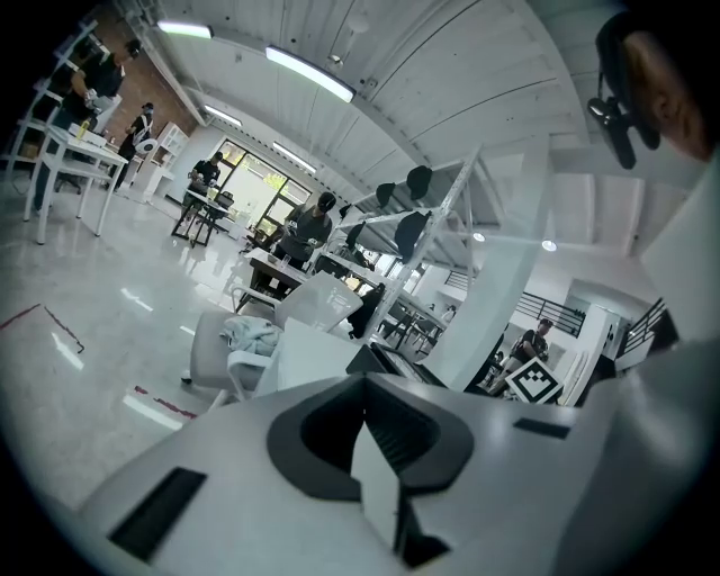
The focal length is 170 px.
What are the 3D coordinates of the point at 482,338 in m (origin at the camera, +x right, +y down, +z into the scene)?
(0.608, 0.237, 0.728)

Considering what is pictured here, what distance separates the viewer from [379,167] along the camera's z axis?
2.738m

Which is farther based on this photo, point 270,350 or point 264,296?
point 264,296

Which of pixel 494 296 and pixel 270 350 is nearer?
pixel 270 350

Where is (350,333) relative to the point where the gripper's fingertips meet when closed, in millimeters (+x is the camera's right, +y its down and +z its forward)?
(-54, 149, 675)

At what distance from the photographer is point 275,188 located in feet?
12.549

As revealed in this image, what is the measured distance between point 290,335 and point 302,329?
6.6cm

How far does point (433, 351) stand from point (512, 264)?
65.5 centimetres

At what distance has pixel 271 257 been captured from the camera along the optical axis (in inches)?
61.90

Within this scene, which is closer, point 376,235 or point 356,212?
point 376,235

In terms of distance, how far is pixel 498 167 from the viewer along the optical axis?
127.5 centimetres

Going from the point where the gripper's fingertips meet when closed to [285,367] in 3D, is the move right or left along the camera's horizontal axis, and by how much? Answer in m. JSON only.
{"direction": "left", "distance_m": 0.143}

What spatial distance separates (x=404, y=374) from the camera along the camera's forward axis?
1.079 ft

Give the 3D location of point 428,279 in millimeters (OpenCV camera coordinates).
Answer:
(2718, -443, 6540)

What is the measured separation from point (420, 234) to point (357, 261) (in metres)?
1.238

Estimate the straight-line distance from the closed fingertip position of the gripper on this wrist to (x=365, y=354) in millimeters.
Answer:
257

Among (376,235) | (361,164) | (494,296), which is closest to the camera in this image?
(494,296)

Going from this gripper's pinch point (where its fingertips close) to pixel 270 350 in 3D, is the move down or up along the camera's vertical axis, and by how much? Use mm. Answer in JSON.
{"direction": "down", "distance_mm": 198}

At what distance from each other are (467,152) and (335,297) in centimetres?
226.4

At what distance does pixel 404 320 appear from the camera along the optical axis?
1734 millimetres

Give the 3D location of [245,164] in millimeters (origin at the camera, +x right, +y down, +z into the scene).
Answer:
(-3021, -3334, 3385)

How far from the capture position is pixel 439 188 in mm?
1092

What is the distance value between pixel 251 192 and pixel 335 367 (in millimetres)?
5151

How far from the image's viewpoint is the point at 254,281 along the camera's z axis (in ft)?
4.404

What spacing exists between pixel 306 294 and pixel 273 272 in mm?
606

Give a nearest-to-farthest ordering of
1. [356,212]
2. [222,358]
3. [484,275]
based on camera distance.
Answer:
[222,358] → [484,275] → [356,212]

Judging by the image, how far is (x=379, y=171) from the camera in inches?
112.91
